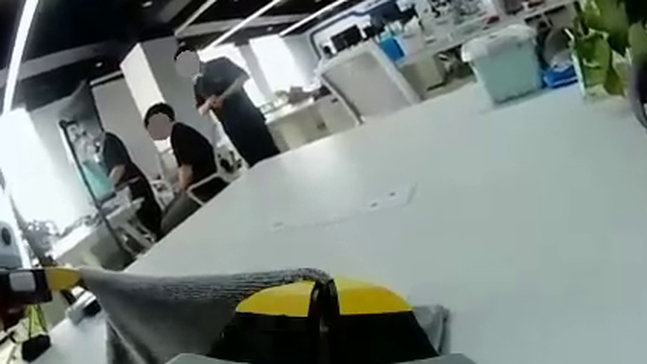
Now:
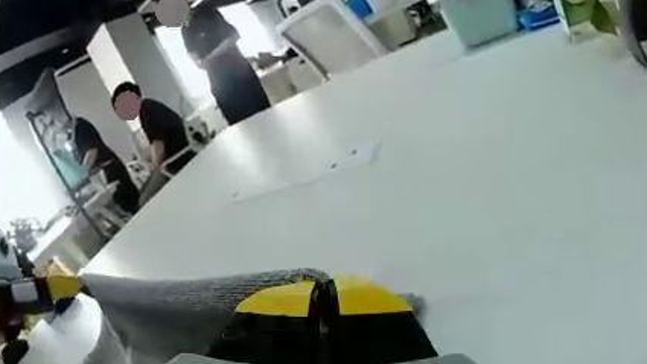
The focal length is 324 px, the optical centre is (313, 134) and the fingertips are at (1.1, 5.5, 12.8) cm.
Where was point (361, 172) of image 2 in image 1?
[397, 211]
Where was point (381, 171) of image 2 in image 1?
[415, 211]
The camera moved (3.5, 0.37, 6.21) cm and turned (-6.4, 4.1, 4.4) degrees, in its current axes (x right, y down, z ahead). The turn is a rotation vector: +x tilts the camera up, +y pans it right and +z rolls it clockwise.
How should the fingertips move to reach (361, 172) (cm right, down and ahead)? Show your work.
Same point in image 1: (397, 211)
Lens distortion: too large to triangulate
Depth by eye ≈ 39.3 cm
Right of the camera = (x − centre x) × depth ÷ focal length = (361 − 313) × 39.3 ÷ 324 = 5.8 cm
Down from the camera = (y − centre y) × depth ÷ focal length = (172 − 134) × 39.3 ÷ 324 = 4.6 cm
From the fingertips = (right, down, depth) − fingertips = (5.8, 4.6, 39.3) − (1.1, 5.5, 12.8) = (4.7, -0.9, 26.5) cm
If I closed now, would that point be between the fingertips? no
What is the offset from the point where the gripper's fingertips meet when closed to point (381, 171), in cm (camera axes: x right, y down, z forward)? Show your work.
Same point in image 1: (415, 211)
Lens distortion: too large to triangulate
Depth by eye ≈ 37.1 cm
Right of the camera = (x − centre x) × depth ÷ focal length = (381 − 313) × 37.1 ÷ 324 = 7.8 cm
Down from the camera = (y − centre y) × depth ÷ focal length = (171 − 134) × 37.1 ÷ 324 = 4.2 cm
From the fingertips = (right, down, depth) − fingertips = (7.8, 4.2, 37.1) − (1.1, 5.5, 12.8) = (6.7, -1.3, 24.3) cm
If I closed now, would that point be between the fingertips? no
